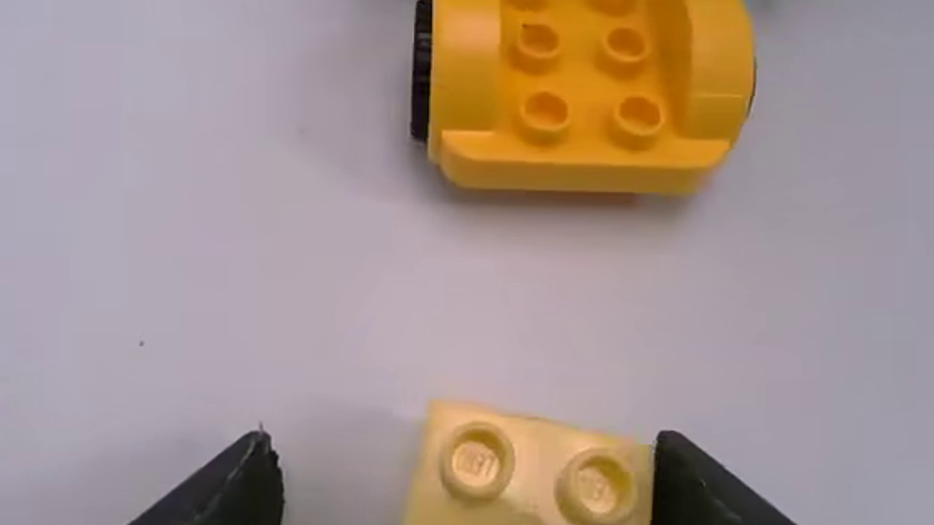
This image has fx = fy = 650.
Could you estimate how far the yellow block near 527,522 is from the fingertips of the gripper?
1.7 cm.
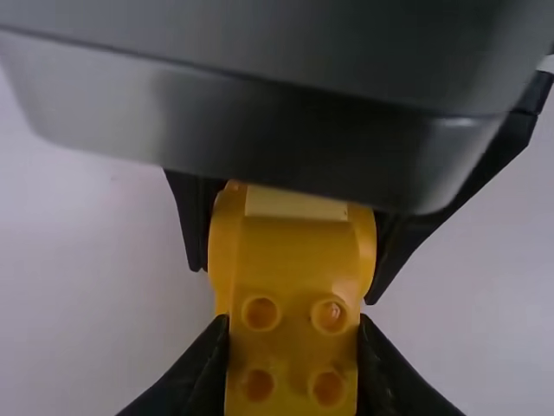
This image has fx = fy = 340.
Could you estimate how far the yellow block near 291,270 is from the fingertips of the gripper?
2.2 cm.
